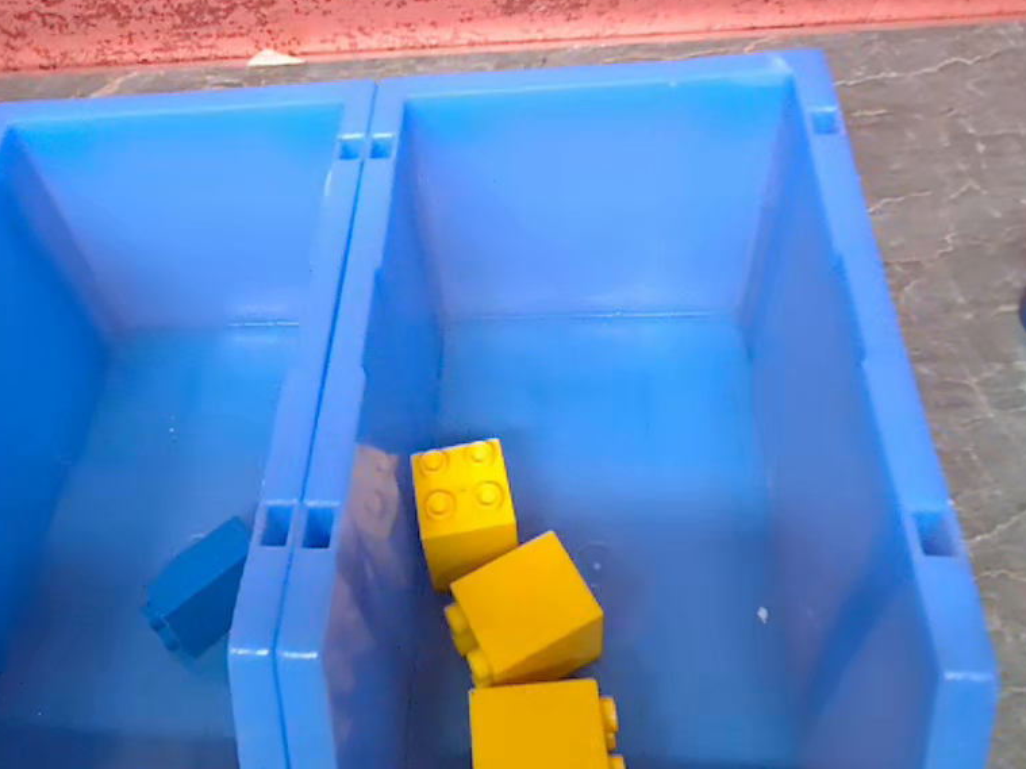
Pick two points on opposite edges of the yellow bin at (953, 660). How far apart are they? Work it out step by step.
Physical size ≈ 15.3 cm
Opposite edges: (295, 538), (946, 494)
Apparent size = √((946 − 295)² + (538 − 494)²) = 652 px
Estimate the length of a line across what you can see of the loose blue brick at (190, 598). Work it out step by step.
Physical size ≈ 4.1 cm
Opposite edges: (178, 655), (206, 533)
Apparent size = √((206 − 178)² + (655 − 533)²) = 125 px
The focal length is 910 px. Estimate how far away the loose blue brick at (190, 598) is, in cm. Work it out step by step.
Distance = focal length × physical size ÷ apparent size = 910 × 4.1 ÷ 125 = 29.8 cm
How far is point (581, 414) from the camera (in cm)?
36.5
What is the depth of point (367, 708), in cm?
24.5
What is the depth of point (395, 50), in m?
0.56
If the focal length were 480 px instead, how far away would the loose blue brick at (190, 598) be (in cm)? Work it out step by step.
Distance = focal length × physical size ÷ apparent size = 480 × 4.1 ÷ 125 = 15.7 cm
